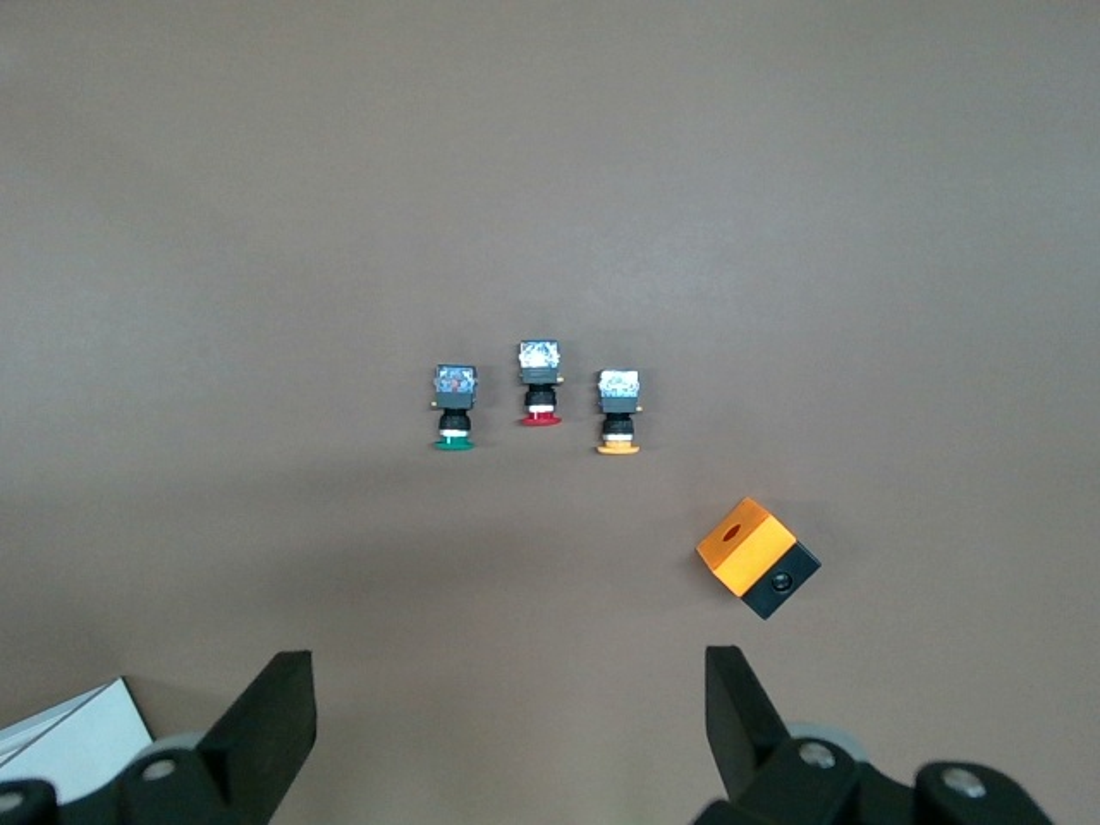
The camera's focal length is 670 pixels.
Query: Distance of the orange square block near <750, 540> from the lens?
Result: About 57.4 cm.
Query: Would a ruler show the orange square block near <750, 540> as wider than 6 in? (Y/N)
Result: N.
